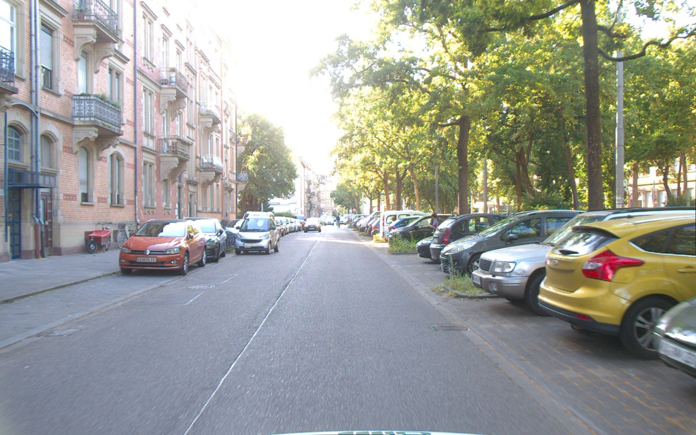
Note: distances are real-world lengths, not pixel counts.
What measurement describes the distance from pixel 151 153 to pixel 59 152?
1027 cm

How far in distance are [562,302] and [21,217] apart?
1744 centimetres

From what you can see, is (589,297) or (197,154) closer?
(589,297)

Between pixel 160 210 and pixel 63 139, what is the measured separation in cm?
1167

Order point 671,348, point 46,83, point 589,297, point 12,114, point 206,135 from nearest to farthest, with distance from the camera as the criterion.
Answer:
point 671,348, point 589,297, point 12,114, point 46,83, point 206,135

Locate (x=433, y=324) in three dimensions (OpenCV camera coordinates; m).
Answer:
(1.14, 1.52, 8.45)

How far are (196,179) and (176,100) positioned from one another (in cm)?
884

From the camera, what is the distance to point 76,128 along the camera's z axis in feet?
71.5

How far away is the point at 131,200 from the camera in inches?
1101

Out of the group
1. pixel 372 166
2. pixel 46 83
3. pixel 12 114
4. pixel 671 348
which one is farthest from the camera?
pixel 372 166

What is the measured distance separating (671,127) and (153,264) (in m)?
32.8

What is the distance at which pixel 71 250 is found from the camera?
69.6 ft

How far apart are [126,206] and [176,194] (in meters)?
8.52

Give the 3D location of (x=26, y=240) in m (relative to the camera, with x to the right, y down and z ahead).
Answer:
(-10.37, 0.79, 18.54)

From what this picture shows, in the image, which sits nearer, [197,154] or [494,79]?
[494,79]

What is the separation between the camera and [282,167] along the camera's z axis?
72.1 metres

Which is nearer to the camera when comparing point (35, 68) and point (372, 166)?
point (35, 68)

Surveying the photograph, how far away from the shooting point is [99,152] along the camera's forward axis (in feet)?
78.8

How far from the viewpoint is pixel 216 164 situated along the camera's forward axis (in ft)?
137

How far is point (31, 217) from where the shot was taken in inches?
737

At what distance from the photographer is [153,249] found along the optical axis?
609 inches

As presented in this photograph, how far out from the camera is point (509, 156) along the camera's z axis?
37.1 m

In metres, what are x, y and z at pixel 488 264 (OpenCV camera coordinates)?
(2.18, 0.78, 9.47)
